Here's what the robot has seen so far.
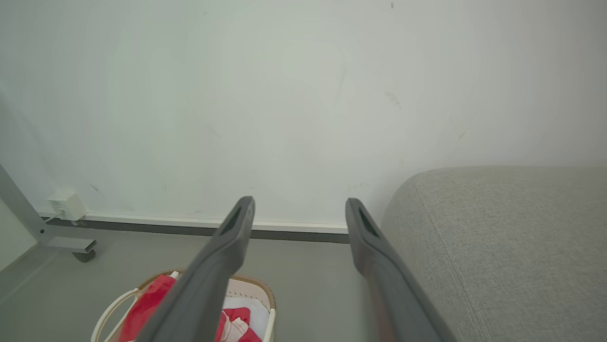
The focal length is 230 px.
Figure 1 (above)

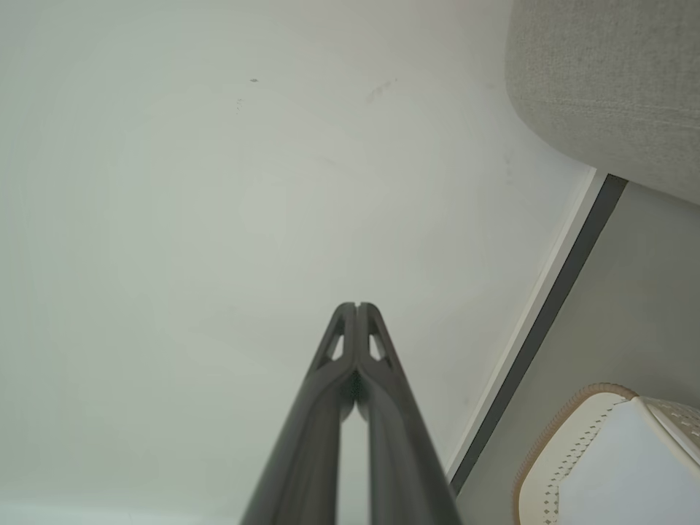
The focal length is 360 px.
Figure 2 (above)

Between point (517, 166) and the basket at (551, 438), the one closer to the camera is the basket at (551, 438).
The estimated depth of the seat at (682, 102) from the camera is 17.6 centimeters.
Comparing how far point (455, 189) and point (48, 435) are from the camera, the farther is point (48, 435).
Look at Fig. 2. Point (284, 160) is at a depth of 53.0 centimeters.
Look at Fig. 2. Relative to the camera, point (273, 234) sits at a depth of 57.5 centimeters.
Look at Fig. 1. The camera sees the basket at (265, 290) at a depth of 44.5 centimeters.
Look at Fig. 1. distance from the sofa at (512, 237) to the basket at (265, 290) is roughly 39.1 centimeters
